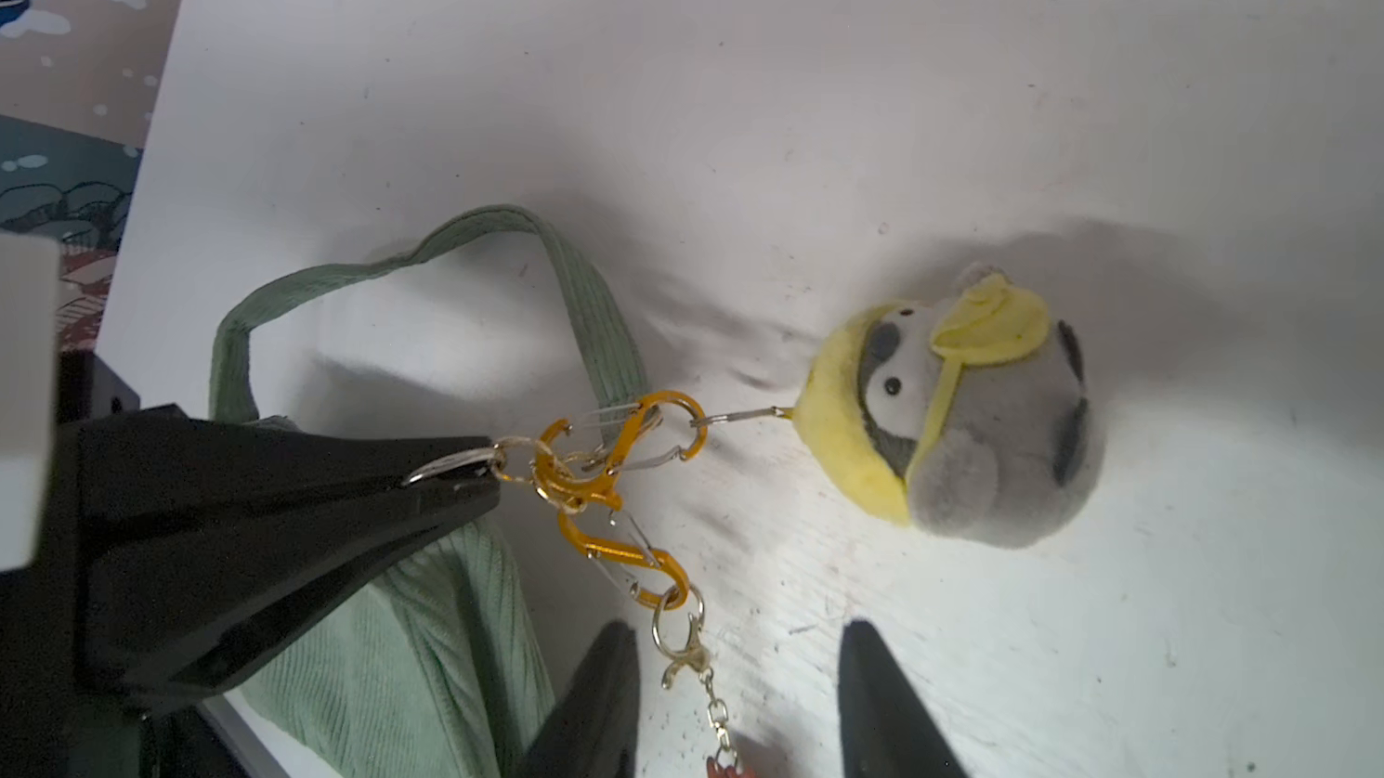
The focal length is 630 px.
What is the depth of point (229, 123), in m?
0.426
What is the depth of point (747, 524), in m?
0.227
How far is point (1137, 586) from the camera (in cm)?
17.4
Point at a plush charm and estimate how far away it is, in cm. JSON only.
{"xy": [946, 425], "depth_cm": 13.8}
